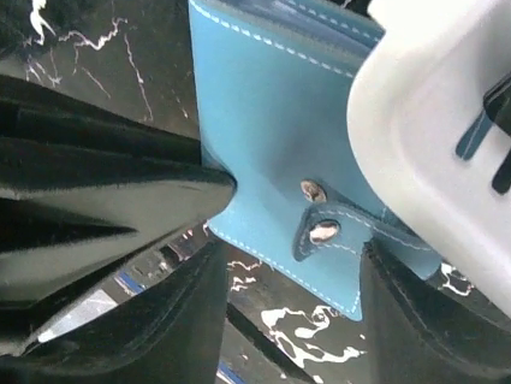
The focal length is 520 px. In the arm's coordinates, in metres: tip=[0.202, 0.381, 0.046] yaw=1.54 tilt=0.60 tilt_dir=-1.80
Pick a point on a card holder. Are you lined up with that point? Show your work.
Card holder: at (281, 47)
Spot straight below the gripper: (315, 219)
Gap right in the picture ~ -0.010 m
Gap up in the picture ~ 0.055 m
Picture right, in the arm's axes = (cos(yaw), sin(yaw)) = (cos(1.54), sin(1.54)) = (0.031, 1.000)
Picture up, in the arm's axes = (-sin(yaw), cos(yaw)) = (-1.000, 0.031)
Move = gap right * picture right + gap up * picture up = -0.010 * (0.031, 1.000) + 0.055 * (-1.000, 0.031) = (-0.055, -0.008) m
Goal = tip + move = (0.202, 0.381) + (-0.055, -0.008) = (0.147, 0.373) m
Length of the move = sqrt((-0.055)**2 + (-0.008)**2) = 0.056 m
Lined up (within 0.02 m)? 0.056 >= 0.02, so no
